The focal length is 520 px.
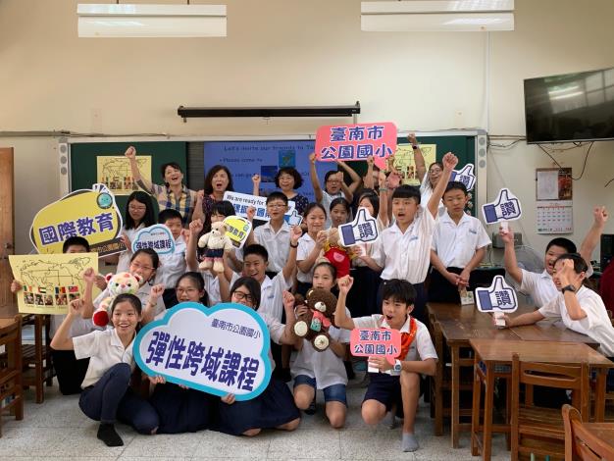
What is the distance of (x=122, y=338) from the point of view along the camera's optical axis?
9.05 feet

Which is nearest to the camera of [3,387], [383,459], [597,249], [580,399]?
[580,399]

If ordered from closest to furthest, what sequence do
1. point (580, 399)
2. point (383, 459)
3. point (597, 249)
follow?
1. point (580, 399)
2. point (383, 459)
3. point (597, 249)

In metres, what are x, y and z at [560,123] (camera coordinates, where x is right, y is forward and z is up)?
(2.32, 4.72, 0.98)

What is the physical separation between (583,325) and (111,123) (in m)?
4.54

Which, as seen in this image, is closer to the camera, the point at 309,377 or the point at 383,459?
the point at 383,459

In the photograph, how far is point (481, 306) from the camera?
275 cm

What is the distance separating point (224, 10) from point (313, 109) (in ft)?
5.60

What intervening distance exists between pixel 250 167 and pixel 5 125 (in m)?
2.61

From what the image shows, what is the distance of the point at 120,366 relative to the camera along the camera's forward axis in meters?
2.67

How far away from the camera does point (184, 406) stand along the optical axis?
111 inches

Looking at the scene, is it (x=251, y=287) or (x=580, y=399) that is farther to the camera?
(x=251, y=287)

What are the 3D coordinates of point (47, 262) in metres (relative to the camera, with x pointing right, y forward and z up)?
(-1.52, 3.01, -0.19)

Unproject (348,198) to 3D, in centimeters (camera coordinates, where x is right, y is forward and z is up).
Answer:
(35, 432, 27)

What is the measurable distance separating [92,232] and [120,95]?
230cm

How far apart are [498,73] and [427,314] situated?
3.05 meters

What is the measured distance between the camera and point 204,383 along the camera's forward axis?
8.87ft

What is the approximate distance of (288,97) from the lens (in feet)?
17.0

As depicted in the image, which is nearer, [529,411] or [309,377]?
[529,411]

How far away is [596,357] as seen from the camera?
7.15 feet

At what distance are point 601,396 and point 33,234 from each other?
3.34 m

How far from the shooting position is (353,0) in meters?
5.14

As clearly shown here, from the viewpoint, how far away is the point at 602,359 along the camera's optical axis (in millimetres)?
2150
